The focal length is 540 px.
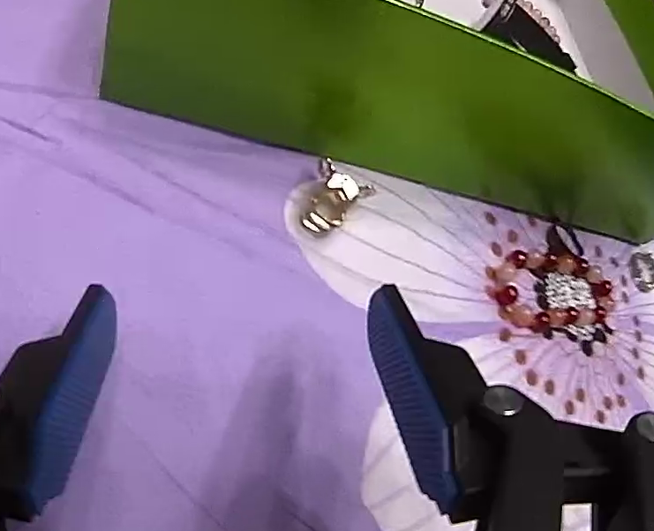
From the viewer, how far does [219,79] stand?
0.16m

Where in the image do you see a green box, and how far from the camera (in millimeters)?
(328, 56), 149 millimeters

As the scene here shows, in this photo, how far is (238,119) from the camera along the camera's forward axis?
17.5 centimetres

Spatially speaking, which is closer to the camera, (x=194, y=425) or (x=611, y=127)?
(x=194, y=425)

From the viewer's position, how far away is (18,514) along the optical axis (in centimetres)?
6.4

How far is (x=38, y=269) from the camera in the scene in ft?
0.45

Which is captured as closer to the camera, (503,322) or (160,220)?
(160,220)

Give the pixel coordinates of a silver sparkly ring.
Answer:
(643, 273)

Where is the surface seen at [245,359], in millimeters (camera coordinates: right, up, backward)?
(-23, -28, -156)

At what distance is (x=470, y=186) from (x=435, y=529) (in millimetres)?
129

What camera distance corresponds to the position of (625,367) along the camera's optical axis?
0.22 meters

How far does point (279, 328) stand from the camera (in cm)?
16.4

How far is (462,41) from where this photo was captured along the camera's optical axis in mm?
142

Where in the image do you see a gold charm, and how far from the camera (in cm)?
(328, 205), 18.4 cm

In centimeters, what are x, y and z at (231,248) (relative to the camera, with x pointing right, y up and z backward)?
(-2.9, 0.5, -16.7)

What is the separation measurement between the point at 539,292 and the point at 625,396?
68 millimetres

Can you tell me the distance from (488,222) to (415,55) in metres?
0.09

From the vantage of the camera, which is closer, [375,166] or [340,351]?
[340,351]

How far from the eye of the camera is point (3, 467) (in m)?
0.07

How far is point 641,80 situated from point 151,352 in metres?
0.29
